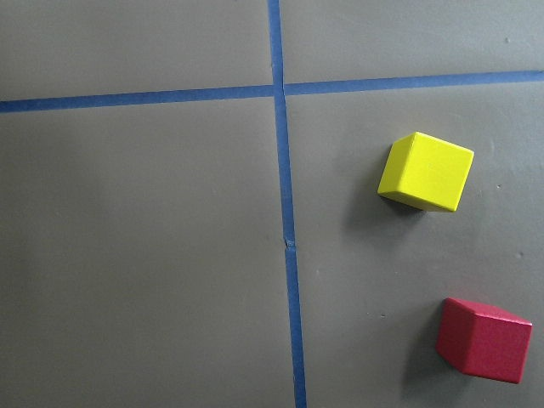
the yellow block at (426, 173) breadth: 6 centimetres
the yellow block at (426, 173) z-depth: 30 centimetres
